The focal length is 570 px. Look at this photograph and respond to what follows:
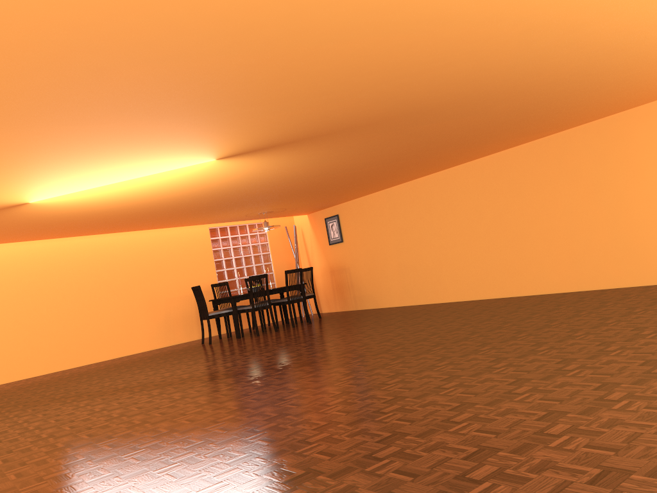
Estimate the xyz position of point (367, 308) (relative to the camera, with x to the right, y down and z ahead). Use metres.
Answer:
(0.61, 0.96, 8.86)

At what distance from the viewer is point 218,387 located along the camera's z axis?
4.04 meters

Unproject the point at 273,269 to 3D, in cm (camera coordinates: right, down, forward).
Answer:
(-94, 40, 979)

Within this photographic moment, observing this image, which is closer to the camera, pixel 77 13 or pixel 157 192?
pixel 77 13

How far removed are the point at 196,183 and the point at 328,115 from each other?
198 cm

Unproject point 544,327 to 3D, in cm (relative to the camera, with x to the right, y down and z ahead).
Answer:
(157, 59, 413)

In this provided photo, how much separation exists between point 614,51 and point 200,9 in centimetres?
269

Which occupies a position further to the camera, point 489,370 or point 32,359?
point 32,359

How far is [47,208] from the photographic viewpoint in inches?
211

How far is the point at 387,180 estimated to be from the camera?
7.43m

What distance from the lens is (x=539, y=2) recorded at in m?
2.60

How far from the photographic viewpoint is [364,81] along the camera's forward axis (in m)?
3.28

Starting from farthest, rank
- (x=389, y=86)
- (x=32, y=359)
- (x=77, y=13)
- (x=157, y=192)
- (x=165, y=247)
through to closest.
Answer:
(x=165, y=247), (x=32, y=359), (x=157, y=192), (x=389, y=86), (x=77, y=13)

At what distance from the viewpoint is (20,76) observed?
2425 millimetres

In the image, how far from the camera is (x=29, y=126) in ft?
10.0

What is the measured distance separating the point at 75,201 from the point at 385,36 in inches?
146

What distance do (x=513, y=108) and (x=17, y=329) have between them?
652 centimetres

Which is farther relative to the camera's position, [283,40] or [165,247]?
[165,247]

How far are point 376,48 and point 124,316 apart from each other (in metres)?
6.52

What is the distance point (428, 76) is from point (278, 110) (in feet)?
3.07

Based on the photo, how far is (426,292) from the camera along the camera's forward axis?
785cm

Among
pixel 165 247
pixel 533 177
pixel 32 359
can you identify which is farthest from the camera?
pixel 165 247

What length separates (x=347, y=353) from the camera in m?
4.58
